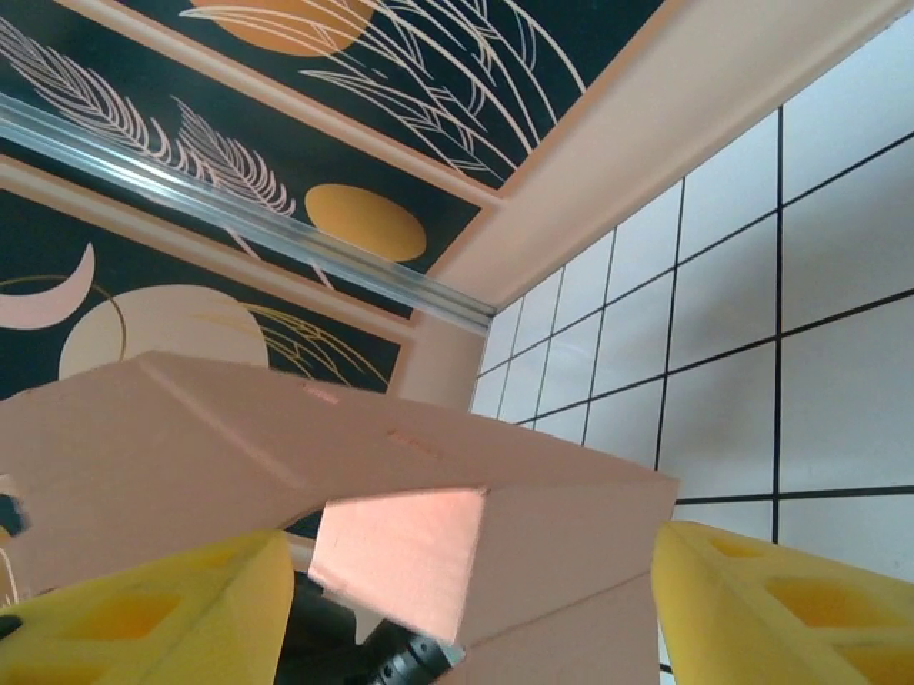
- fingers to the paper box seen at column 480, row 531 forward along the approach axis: 5.4 centimeters
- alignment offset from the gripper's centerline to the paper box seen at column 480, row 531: right by 0.5 centimeters, down by 4.8 centimeters
